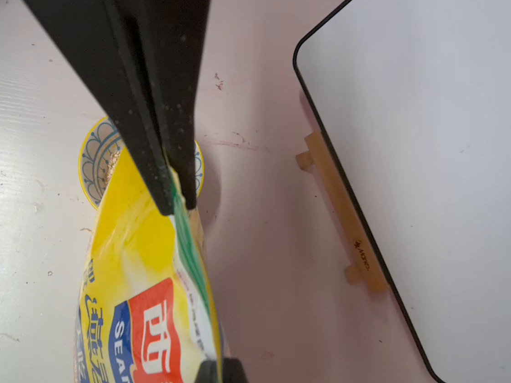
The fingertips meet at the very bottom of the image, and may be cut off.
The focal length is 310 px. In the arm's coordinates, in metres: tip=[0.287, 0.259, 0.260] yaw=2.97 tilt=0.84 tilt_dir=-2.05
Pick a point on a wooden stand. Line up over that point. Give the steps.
Wooden stand: pixel (363, 272)
Spot straight below the gripper: (142, 331)
Offset right in the image ≈ 0.243 m
Offset up in the image ≈ 0.062 m
Image right, in the arm's axes = (cos(yaw), sin(yaw)) = (cos(2.97), sin(2.97)) = (-0.985, 0.171)
Image up, in the arm's axes = (-sin(yaw), cos(yaw)) = (-0.171, -0.985)
Move = offset right × image right + offset up × image up = 0.243 × (-0.985, 0.171) + 0.062 × (-0.171, -0.985) = (-0.250, -0.020) m
New position = tip + move = (0.287, 0.259) + (-0.250, -0.020) = (0.037, 0.239) m
Length of the move = √((-0.250)² + (-0.020)²) = 0.251 m
Lined up before the move (within 0.02 m)? 0.251 ≥ 0.02, so no
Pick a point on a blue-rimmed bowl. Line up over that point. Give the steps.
Blue-rimmed bowl: pixel (102, 145)
Spot straight below the gripper: (142, 331)
Offset right in the image ≈ -0.059 m
Offset up in the image ≈ 0.169 m
Image right, in the arm's axes = (cos(yaw), sin(yaw)) = (cos(2.97), sin(2.97)) = (-0.985, 0.171)
Image up, in the arm's axes = (-sin(yaw), cos(yaw)) = (-0.171, -0.985)
Move = offset right × image right + offset up × image up = -0.059 × (-0.985, 0.171) + 0.169 × (-0.171, -0.985) = (0.029, -0.177) m
New position = tip + move = (0.287, 0.259) + (0.029, -0.177) = (0.316, 0.082) m
Length of the move = √(0.029² + (-0.177)²) = 0.179 m
Lined up before the move (within 0.02 m)? 0.179 ≥ 0.02, so no
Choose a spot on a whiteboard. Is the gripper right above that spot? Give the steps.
Whiteboard: pixel (478, 75)
Spot straight below the gripper: (142, 331)
Offset right in the image ≈ 0.266 m
Offset up in the image ≈ 0.214 m
Image right, in the arm's axes = (cos(yaw), sin(yaw)) = (cos(2.97), sin(2.97)) = (-0.985, 0.171)
Image up, in the arm's axes = (-sin(yaw), cos(yaw)) = (-0.171, -0.985)
Move = offset right × image right + offset up × image up = 0.266 × (-0.985, 0.171) + 0.214 × (-0.171, -0.985) = (-0.299, -0.165) m
New position = tip + move = (0.287, 0.259) + (-0.299, -0.165) = (-0.012, 0.094) m
Length of the move = √((-0.299)² + (-0.165)²) = 0.342 m
Lined up (within 0.02 m)? 0.342 ≥ 0.02, so no
